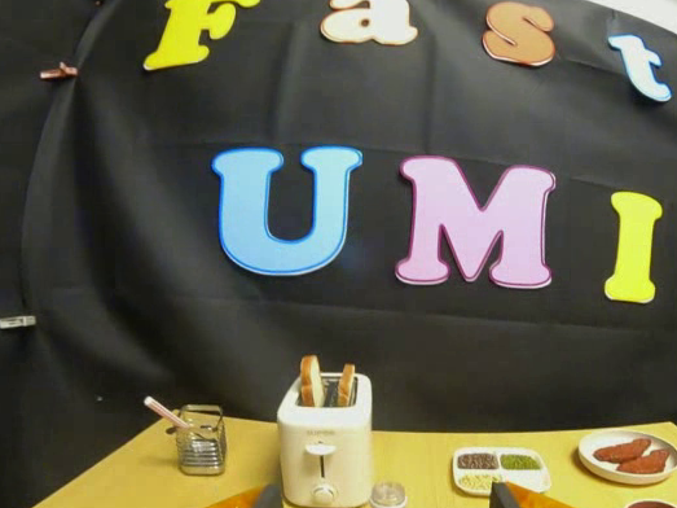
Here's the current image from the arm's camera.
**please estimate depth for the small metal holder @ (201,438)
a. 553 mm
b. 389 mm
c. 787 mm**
a

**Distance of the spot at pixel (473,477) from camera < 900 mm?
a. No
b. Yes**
b

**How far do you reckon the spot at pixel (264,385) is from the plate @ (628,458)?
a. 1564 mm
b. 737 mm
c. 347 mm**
b

